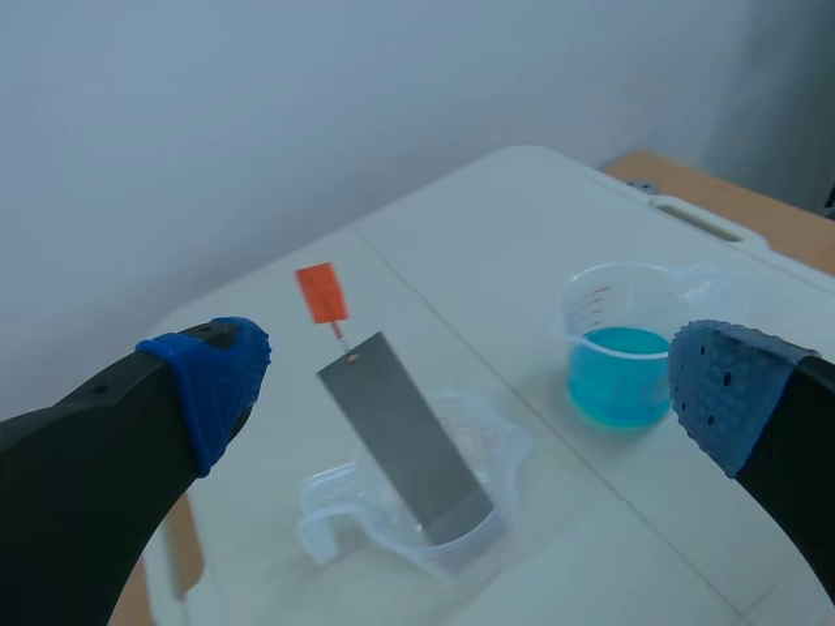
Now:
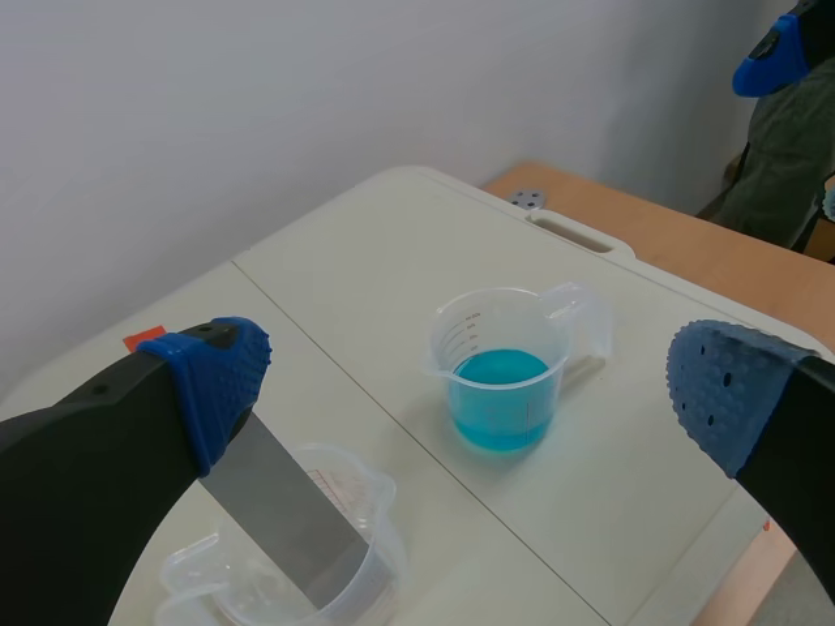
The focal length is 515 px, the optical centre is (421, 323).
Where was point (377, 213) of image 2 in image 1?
[494, 189]
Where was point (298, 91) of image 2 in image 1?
[423, 67]
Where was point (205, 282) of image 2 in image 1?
[326, 244]
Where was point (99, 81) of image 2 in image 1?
[249, 50]
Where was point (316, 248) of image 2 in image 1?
[432, 219]
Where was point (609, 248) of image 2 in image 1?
[740, 238]
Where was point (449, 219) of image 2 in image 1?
[567, 199]
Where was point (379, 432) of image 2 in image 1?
[493, 395]
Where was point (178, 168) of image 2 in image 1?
[306, 136]
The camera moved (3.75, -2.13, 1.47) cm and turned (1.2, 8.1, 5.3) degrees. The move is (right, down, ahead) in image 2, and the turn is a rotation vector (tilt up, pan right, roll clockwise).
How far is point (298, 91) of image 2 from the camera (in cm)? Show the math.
In image 1: (423, 67)
Lens distortion: small
With the camera's turn undone = (423, 67) rotated by (-1.2, -8.1, -5.3) degrees = (327, 81)
Parallax in x = 327 - 298 = 29 px
Pixels from centre = 327 - 421 = -94 px
Depth = (focal length * move right - pixels from centre * move ahead) / parallax = (515 * 3.75 - (-94) * 1.47) / 29 = (1931.25 - (-138.18)) / 29 = 2069.43 / 29 = 71.4 cm
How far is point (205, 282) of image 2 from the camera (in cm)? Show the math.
In image 1: (326, 244)
Lens distortion: small
With the camera's turn undone = (326, 244) rotated by (-1.2, -8.1, -5.3) degrees = (242, 265)
Parallax in x = 242 - 205 = 37 px
Pixels from centre = 242 - 421 = -179 px
Depth = (focal length * move right - pixels from centre * move ahead) / parallax = (515 * 3.75 - (-179) * 1.47) / 37 = (1931.25 - (-263.13)) / 37 = 2194.38 / 37 = 59.3 cm
